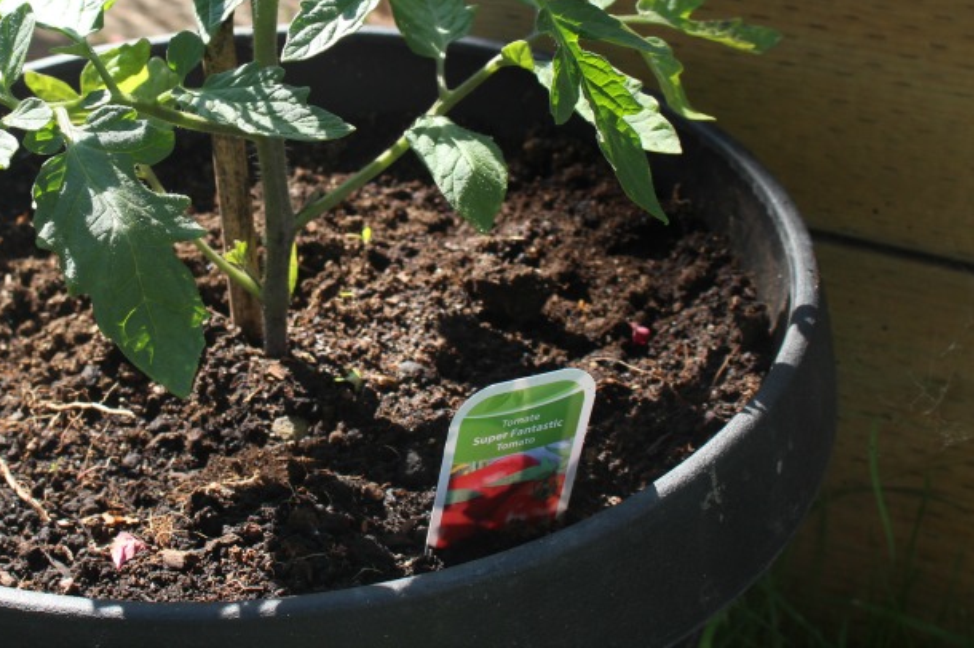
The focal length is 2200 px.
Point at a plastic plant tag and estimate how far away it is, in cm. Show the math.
Pixel: (511, 455)
Edge pixels: (433, 546), (582, 371)
Span in pixels = sqrt((582 - 433)**2 + (546 - 371)**2) = 230 px
Physical span ~ 7.7 cm
Distance = focal length * physical span / span in pixels = 2200 * 7.7 / 230 = 73.7 cm
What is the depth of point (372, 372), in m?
0.84
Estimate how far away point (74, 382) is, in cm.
84.9
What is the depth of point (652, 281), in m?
0.88
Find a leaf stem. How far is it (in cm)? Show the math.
Pixel: (396, 146)
Edge pixels: (294, 230), (505, 58)
Span in pixels = sqrt((505 - 294)**2 + (230 - 58)**2) = 272 px
Physical span ~ 10.0 cm
Distance = focal length * physical span / span in pixels = 2200 * 10.0 / 272 = 80.9 cm
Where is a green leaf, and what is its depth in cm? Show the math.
Pixel: (123, 256)
Edge pixels: (69, 147), (190, 390)
Span in pixels = sqrt((190 - 69)**2 + (390 - 147)**2) = 271 px
Physical span ~ 8.4 cm
Distance = focal length * physical span / span in pixels = 2200 * 8.4 / 271 = 68.2 cm
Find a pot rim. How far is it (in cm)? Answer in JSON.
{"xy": [225, 610], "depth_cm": 66.2}
